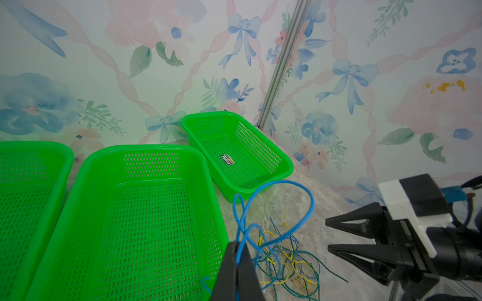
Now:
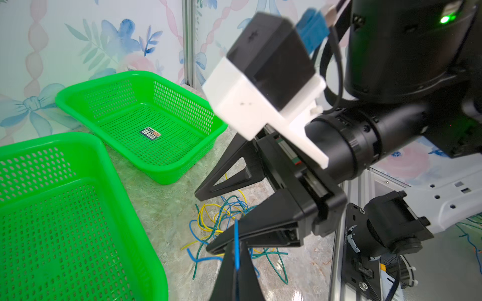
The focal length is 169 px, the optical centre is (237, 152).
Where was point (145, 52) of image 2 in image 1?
[238, 100]
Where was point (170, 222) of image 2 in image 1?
[232, 234]
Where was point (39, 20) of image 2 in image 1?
[192, 75]
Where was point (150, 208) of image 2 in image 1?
hidden
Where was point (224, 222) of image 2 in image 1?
[273, 253]
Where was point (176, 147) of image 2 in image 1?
[244, 176]
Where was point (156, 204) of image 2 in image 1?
[223, 215]
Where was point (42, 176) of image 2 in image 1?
[162, 168]
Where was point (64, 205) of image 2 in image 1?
[168, 192]
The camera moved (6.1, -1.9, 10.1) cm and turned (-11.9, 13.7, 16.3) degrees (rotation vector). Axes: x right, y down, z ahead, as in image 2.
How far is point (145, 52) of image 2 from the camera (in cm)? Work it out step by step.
Same point in image 1: (238, 100)
Lens distortion: small, but non-square pixels can throw off triangulation
Depth ≈ 56.6 cm
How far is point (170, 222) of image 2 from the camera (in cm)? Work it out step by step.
Same point in image 1: (232, 234)
Lens distortion: small, but non-square pixels can throw off triangulation
Depth ≈ 34.3 cm
